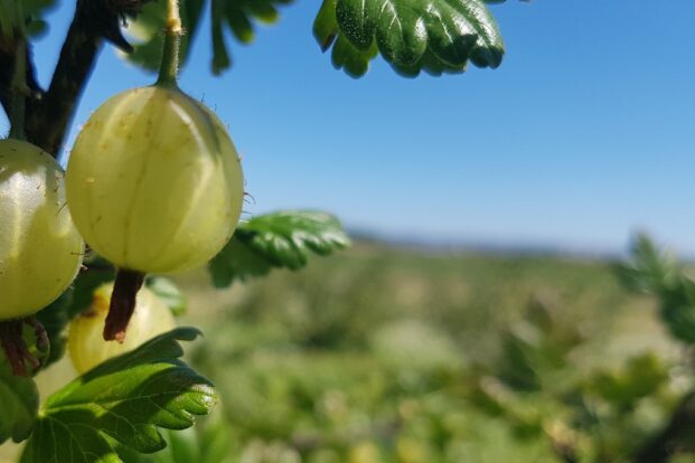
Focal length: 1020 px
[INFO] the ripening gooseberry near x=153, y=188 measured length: 2.4 cm
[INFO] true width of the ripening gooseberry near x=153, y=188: 1.7 cm
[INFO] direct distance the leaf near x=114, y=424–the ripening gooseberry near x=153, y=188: 3.1 cm
